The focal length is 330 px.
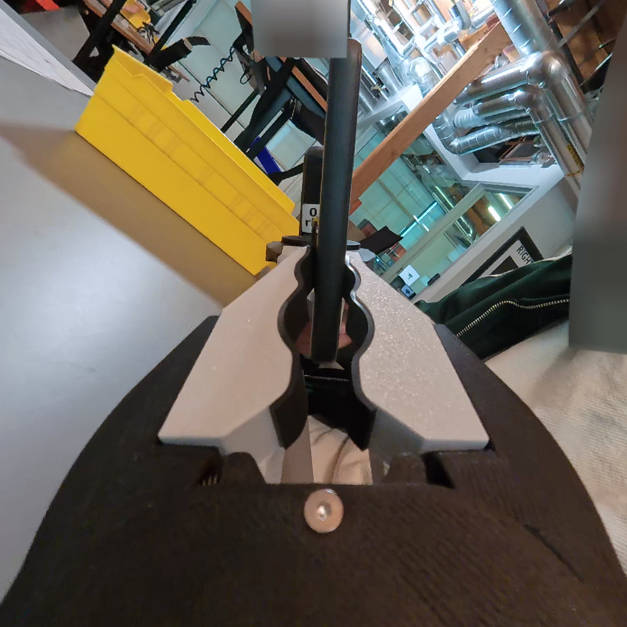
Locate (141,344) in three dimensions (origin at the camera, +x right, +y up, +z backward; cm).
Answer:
(-10.9, -1.8, -21.6)

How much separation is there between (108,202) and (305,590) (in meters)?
0.360

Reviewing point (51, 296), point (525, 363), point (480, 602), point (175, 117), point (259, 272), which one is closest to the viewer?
point (480, 602)

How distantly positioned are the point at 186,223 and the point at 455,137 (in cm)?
441.5

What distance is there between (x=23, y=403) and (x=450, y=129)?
4.623 metres

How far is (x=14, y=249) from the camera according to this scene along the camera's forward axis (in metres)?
0.194

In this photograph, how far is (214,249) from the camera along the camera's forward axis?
430 millimetres

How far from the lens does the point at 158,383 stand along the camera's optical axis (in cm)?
7.9

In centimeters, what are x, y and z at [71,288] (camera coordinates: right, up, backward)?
(-14.6, 1.7, -20.5)

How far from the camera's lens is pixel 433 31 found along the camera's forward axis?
11.289 ft

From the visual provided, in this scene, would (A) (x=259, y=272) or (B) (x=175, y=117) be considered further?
(A) (x=259, y=272)

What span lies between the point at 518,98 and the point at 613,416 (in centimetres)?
300.1

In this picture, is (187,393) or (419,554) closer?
(419,554)

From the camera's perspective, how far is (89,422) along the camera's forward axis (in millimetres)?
158

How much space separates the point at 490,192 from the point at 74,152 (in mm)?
4621

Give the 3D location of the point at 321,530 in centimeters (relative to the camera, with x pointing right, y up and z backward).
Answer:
(0.1, -3.3, -5.4)

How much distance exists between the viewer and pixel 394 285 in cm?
468.8

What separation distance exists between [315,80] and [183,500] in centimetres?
187.7

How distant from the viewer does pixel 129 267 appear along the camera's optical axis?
265 millimetres

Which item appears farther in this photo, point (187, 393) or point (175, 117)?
point (175, 117)

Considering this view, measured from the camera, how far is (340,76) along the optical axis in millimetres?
96

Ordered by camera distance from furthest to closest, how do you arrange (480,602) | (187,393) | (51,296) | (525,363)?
1. (525,363)
2. (51,296)
3. (187,393)
4. (480,602)

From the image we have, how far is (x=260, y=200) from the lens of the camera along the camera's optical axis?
1.352 feet
